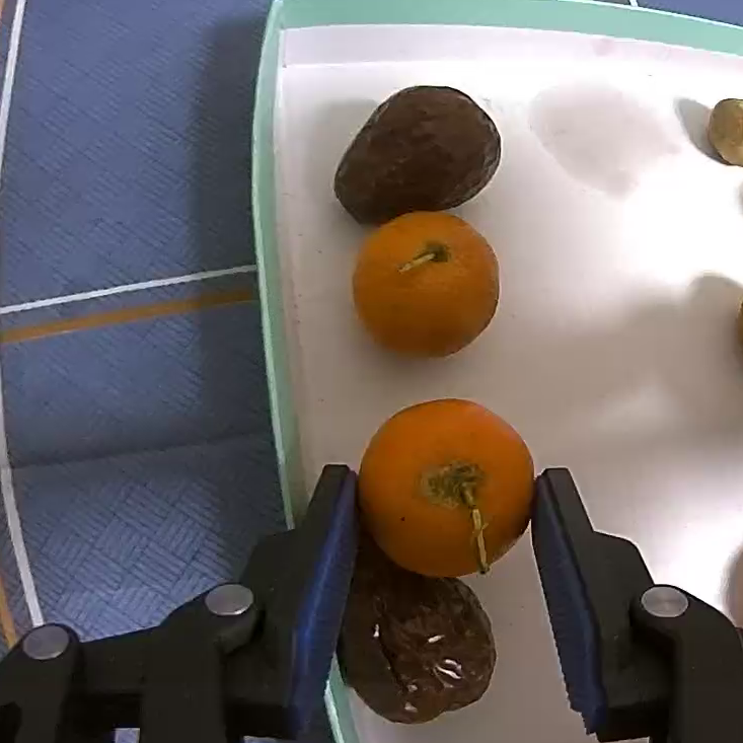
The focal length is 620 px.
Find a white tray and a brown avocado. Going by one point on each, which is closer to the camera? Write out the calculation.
White tray: pixel (627, 242), depth ≈ 18.6 cm
Brown avocado: pixel (430, 146), depth ≈ 15.1 cm
Compare the depths: 15.1 < 18.6
Answer: brown avocado
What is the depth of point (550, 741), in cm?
13.6
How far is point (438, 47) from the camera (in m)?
0.185
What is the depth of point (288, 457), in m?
0.126
